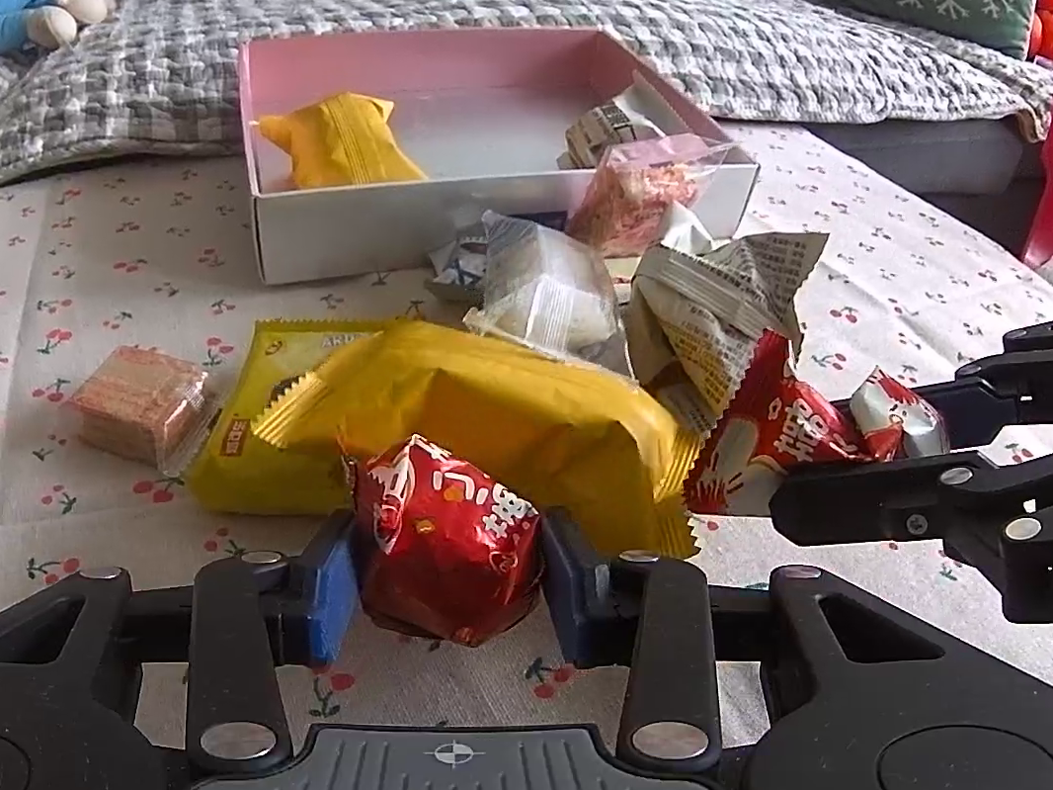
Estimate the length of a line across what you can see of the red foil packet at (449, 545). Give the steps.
Physical size ≈ 3.7 cm
Endpoints: (439, 447), (459, 644)
Size in pixels = √((459 - 439)² + (644 - 447)²) = 198 px
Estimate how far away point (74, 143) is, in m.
0.407
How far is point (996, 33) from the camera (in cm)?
83.3
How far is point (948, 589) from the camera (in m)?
0.189
